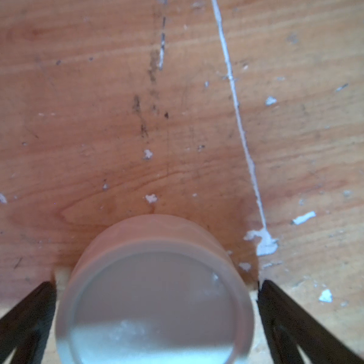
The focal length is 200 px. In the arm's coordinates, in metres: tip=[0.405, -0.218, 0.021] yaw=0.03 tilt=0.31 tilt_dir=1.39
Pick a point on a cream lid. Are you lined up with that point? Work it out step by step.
Cream lid: pixel (154, 302)
Going straight down, the gripper lands at: (154, 291)
Error right in the image ≈ -0.002 m
Error up in the image ≈ 0.008 m (measured in the arm's xy plane; from this camera angle, the point appears below the landing spot)
Image right, in the arm's axes = (cos(yaw), sin(yaw)) = (cos(0.03), sin(0.03)) = (1.000, 0.030)
Image up, in the arm's axes = (-sin(yaw), cos(yaw)) = (-0.030, 1.000)
Move = error right × image right + error up × image up = -0.002 × (1.000, 0.030) + 0.008 × (-0.030, 1.000) = (-0.002, 0.008) m
Target = tip + move = (0.405, -0.218) + (-0.002, 0.008) = (0.403, -0.210) m
Distance to move = √((-0.002)² + 0.008²) = 0.008 m
Lined up (within 0.02 m)? 0.008 < 0.02, so yes
